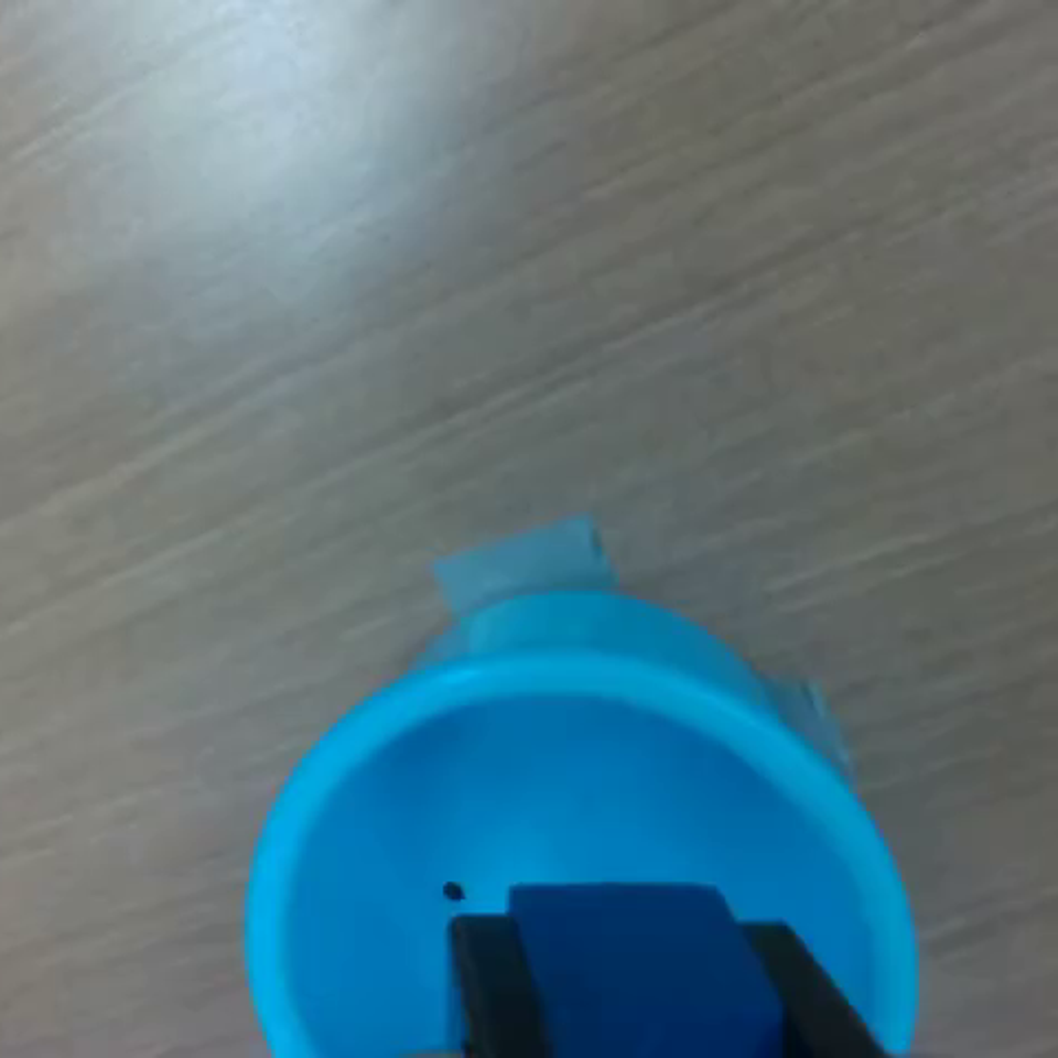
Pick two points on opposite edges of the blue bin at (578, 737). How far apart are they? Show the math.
Actual span ≈ 8.9 cm
Edge pixels: (266, 827), (870, 819)
Apparent span = sqrt((870 - 266)^2 + (827 - 819)^2) = 604 px
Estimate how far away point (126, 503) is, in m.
0.283
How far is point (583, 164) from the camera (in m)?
0.251
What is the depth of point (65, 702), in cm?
29.6
